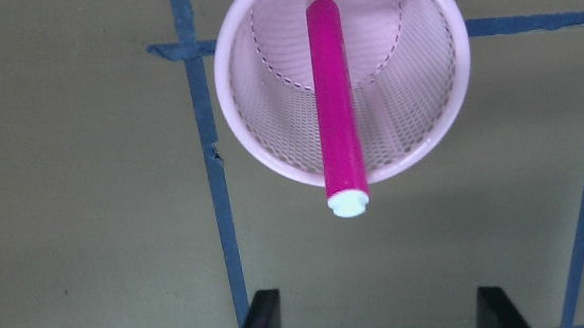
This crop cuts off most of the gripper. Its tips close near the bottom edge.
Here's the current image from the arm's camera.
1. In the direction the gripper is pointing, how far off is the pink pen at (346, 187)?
2.0 centimeters
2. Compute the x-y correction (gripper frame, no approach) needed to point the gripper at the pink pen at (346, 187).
1.0 centimeters to the left, 3.7 centimeters up
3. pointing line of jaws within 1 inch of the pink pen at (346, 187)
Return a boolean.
false
